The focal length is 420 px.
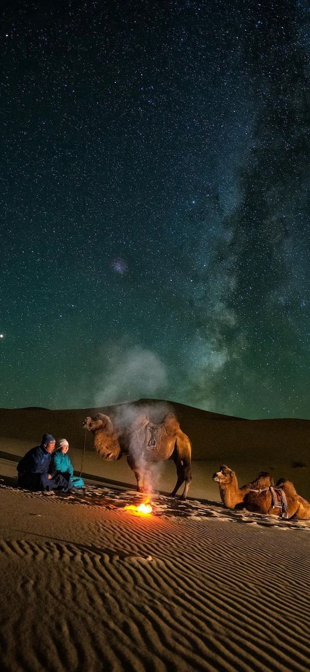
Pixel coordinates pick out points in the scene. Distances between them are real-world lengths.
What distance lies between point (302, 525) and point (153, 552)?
6408 mm

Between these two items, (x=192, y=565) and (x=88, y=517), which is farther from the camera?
(x=88, y=517)

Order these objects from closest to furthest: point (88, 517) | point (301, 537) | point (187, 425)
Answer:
point (88, 517), point (301, 537), point (187, 425)

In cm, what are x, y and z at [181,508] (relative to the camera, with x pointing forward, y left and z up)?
(1005, -63, -411)

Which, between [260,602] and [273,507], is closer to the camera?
[260,602]

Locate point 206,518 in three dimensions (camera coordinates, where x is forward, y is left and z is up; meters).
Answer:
(8.66, -1.07, -3.76)

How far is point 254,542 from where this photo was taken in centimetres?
649

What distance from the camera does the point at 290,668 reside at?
2.44 meters

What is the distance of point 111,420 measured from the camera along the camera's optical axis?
13039 mm

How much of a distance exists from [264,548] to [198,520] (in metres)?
2.22

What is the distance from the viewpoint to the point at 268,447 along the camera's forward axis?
96.7ft

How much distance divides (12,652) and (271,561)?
4070 mm

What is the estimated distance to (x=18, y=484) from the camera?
9.58m

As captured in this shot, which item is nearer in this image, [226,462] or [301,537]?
[301,537]

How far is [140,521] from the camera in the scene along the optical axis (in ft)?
22.3

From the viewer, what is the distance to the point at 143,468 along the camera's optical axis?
12.4m

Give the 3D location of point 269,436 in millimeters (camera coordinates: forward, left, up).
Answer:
(33281, -9069, -7975)

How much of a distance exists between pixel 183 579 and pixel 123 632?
143 centimetres

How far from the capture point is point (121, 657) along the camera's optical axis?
2.25 meters

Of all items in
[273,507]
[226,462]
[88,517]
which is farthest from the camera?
[226,462]

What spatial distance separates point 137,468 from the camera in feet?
39.8

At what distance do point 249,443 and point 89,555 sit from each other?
95.6 feet

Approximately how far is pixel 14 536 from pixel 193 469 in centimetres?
1965
